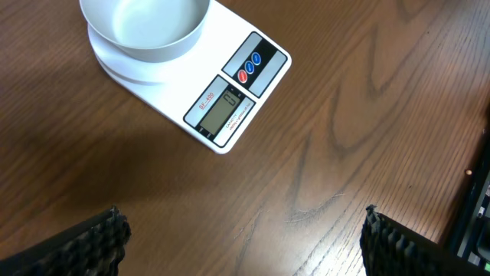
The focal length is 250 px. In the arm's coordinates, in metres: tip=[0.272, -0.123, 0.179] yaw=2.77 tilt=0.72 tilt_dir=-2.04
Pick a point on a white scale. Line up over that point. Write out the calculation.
White scale: at (208, 88)
Going straight down, the gripper lands at: (231, 211)
Error right in the picture ~ -0.029 m
Error up in the picture ~ 0.133 m
Picture right, in the arm's axes = (cos(yaw), sin(yaw)) = (cos(2.77), sin(2.77)) = (-0.932, 0.363)
Picture up, in the arm's axes = (-sin(yaw), cos(yaw)) = (-0.363, -0.932)
Move = error right * picture right + error up * picture up = -0.029 * (-0.932, 0.363) + 0.133 * (-0.363, -0.932) = (-0.021, -0.134) m
Target = tip + move = (0.272, -0.123) + (-0.021, -0.134) = (0.251, -0.257) m
Distance to move = sqrt((-0.021)**2 + (-0.134)**2) = 0.136 m
Already lined up (within 0.02 m)? 0.136 >= 0.02, so no
